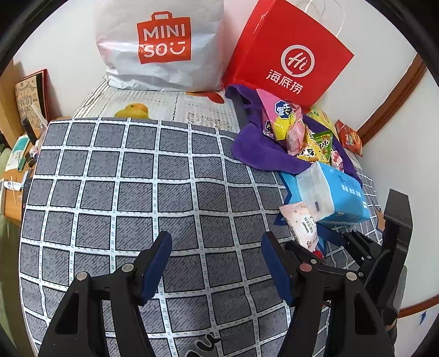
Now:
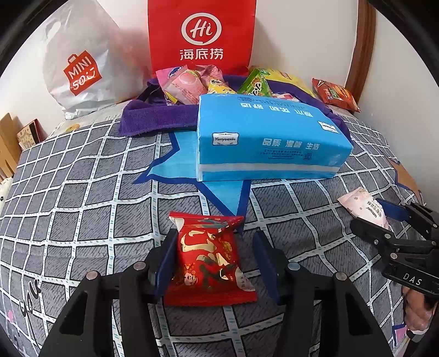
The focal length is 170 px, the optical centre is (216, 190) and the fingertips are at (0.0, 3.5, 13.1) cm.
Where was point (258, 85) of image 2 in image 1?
[326, 142]
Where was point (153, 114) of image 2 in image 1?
[281, 159]
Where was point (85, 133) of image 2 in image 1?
[183, 134]
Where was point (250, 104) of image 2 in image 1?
[344, 186]
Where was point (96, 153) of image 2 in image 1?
[221, 177]
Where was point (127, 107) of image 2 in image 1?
[256, 138]
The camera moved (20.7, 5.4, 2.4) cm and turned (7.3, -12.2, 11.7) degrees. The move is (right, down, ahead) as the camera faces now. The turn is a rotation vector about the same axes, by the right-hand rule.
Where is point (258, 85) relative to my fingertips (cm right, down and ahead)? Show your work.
Match in image 1: (326, 142)
Lens distortion: too large to triangulate
Depth by eye ≈ 23.7 cm
Right of the camera ≈ 7.0 cm
Down from the camera ≈ -17.6 cm
From the fingertips = (right, down, depth) - fingertips = (7.0, -17.6, 23.7) - (0.0, 3.5, 13.1) = (7.0, -21.1, 10.6) cm
Is that point where the fingertips would close? no
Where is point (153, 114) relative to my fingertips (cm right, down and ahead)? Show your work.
Match in image 1: (281, 159)
Lens distortion: too large to triangulate
Depth by eye ≈ 18.1 cm
Right of the camera ≈ -7.7 cm
Down from the camera ≈ -9.3 cm
From the fingertips = (right, down, depth) - fingertips = (-7.7, -9.3, 18.1) - (0.0, 3.5, 13.1) = (-7.7, -12.8, 5.0) cm
Is that point where the fingertips would close? no
